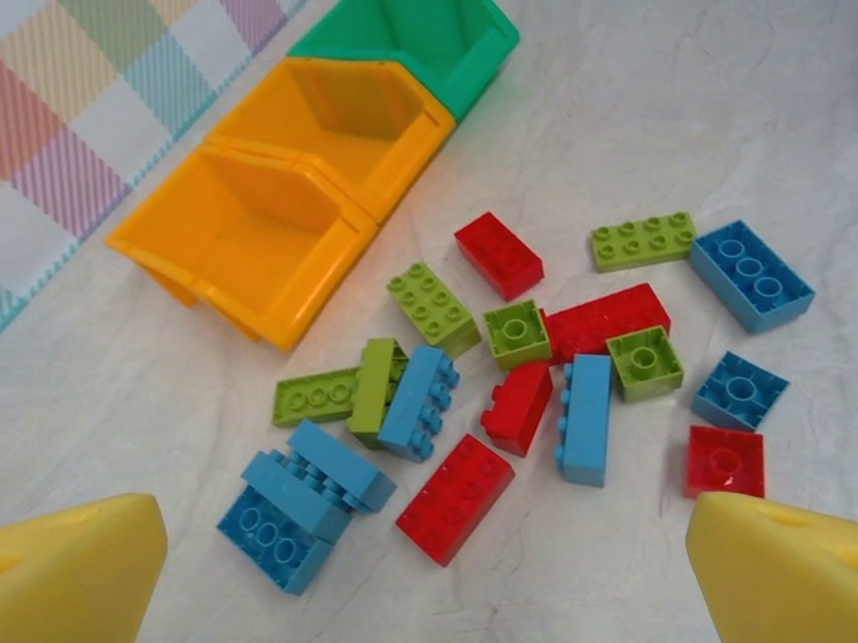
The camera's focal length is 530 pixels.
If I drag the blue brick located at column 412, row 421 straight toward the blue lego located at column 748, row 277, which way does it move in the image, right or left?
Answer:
Right
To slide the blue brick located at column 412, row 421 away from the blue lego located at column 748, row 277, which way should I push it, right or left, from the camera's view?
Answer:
Left
